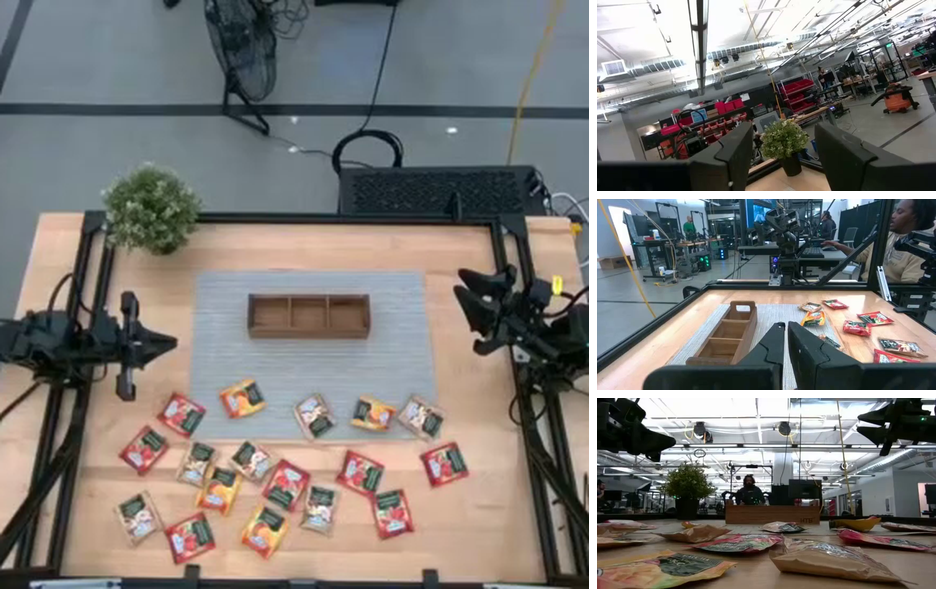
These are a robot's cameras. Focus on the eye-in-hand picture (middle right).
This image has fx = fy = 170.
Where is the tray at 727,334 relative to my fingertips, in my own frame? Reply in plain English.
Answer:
Looks like 107 millimetres left, 165 millimetres down and 251 millimetres forward.
